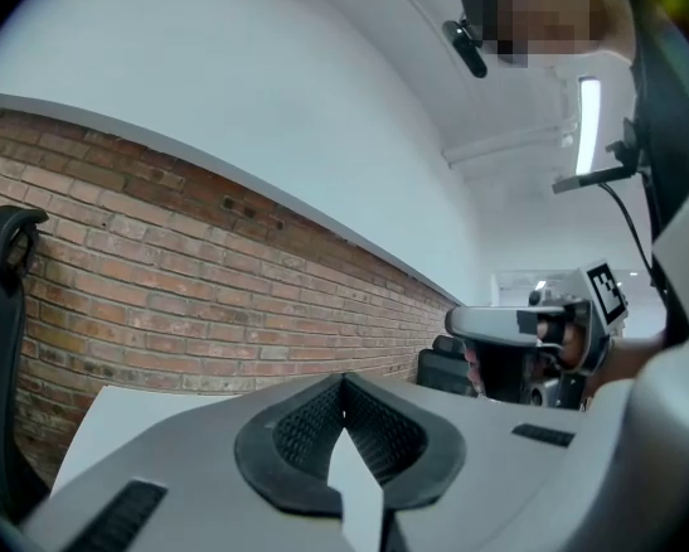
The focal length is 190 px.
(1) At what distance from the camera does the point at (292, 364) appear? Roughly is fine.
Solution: 0.70 m
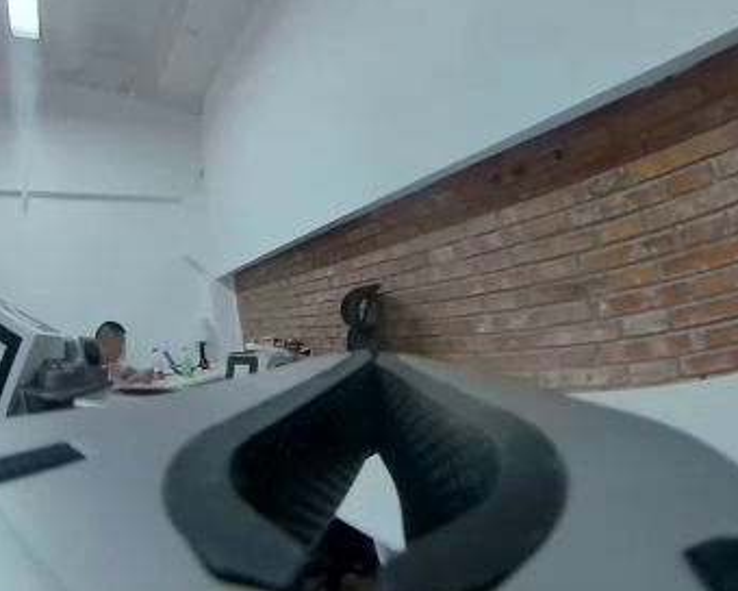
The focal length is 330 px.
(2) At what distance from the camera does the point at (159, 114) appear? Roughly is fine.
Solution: 2.24 m
